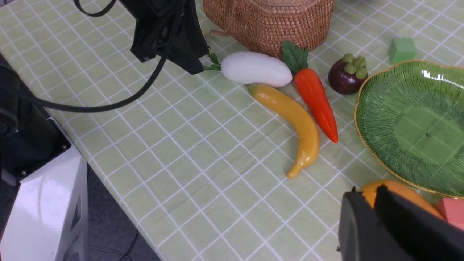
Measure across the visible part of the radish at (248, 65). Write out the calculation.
True size ≈ 5.6 cm
Endpoints: (247, 84), (250, 52)
Size in pixels = √((250 - 247)² + (84 - 52)²) = 32 px
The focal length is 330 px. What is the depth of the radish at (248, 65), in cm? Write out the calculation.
Depth = focal length · true size / size in pixels = 330 · 5.6 / 32 = 57.7 cm
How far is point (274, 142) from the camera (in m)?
0.543
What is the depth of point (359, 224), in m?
0.089
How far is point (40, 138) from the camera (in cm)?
50.7
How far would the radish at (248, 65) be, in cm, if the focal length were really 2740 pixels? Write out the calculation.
Depth = focal length · true size / size in pixels = 2740 · 5.6 / 32 = 479.5 cm
